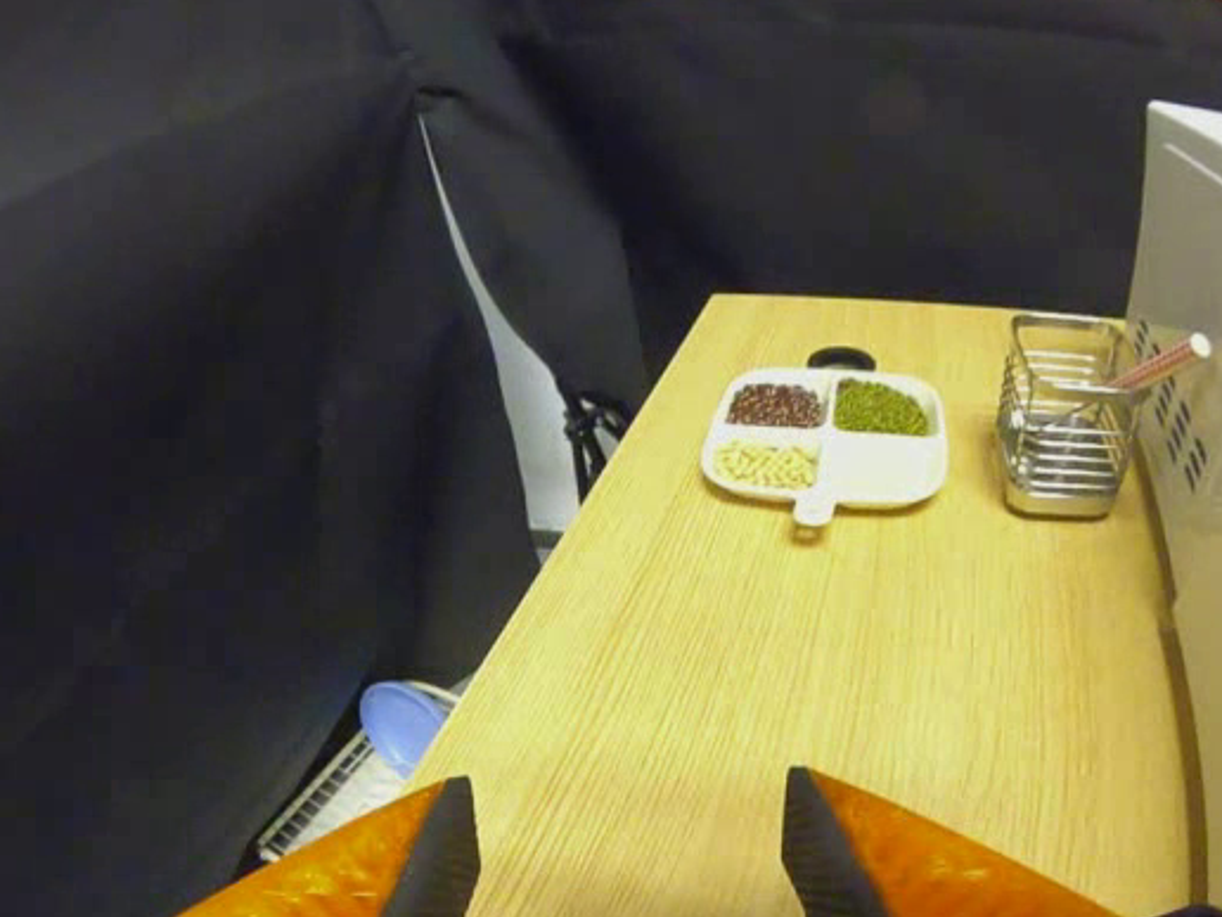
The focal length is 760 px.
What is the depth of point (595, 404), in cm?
105.9
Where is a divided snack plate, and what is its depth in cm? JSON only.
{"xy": [882, 472], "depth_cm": 43.9}
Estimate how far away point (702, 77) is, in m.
0.652
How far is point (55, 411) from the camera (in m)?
0.436
